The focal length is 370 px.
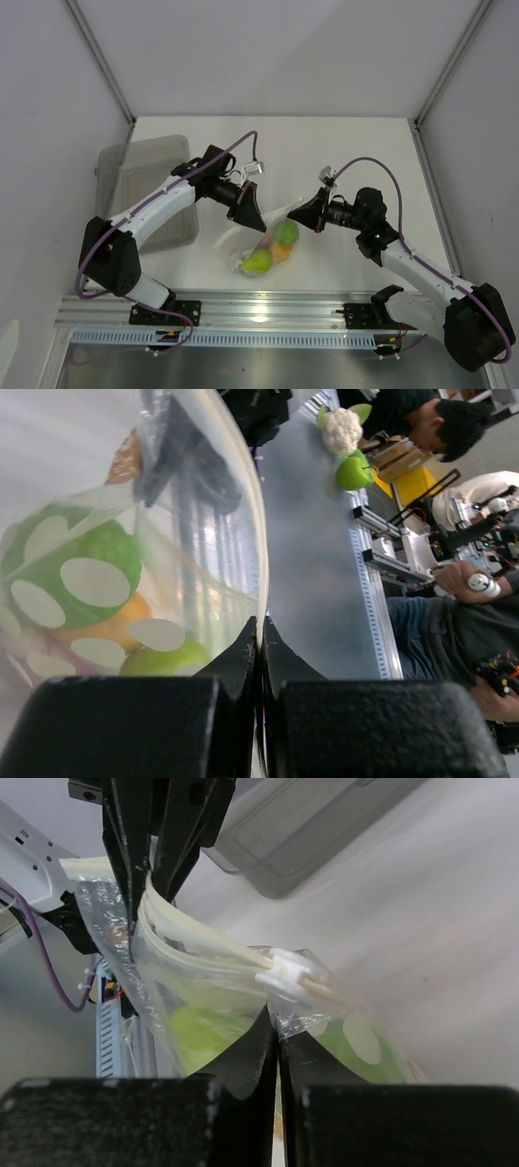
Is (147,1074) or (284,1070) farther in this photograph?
(147,1074)

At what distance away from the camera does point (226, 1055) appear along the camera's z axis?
0.095 meters

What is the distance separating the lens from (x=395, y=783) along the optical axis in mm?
497

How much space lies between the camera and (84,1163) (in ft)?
0.100

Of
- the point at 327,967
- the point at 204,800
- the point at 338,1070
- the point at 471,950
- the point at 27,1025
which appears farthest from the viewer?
the point at 27,1025

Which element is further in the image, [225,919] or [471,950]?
[225,919]

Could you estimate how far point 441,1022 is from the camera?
12.41 inches

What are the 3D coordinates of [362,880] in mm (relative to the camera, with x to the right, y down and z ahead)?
(123, -109, 442)

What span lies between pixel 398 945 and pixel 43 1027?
0.531 meters

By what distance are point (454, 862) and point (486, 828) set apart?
5.3cm

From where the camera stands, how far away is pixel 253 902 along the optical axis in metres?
0.514

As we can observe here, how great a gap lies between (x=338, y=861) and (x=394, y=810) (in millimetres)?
100

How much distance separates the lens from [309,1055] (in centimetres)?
9.4

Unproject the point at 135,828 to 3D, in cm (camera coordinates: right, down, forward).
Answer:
(-5.6, -6.5, 17.5)

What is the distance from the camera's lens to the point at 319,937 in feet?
1.404

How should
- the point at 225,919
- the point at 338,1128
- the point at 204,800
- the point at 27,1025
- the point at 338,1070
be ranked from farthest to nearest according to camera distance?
the point at 27,1025 → the point at 225,919 → the point at 204,800 → the point at 338,1070 → the point at 338,1128

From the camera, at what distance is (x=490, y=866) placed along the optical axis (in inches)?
14.66

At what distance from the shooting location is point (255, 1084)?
0.242 ft

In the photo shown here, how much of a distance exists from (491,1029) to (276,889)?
11.65 inches

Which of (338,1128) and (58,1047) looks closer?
(338,1128)

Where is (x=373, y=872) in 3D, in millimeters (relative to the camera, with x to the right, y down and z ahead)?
(136, -118, 441)

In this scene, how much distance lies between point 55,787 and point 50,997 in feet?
1.185

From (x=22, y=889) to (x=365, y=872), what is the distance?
0.394 m
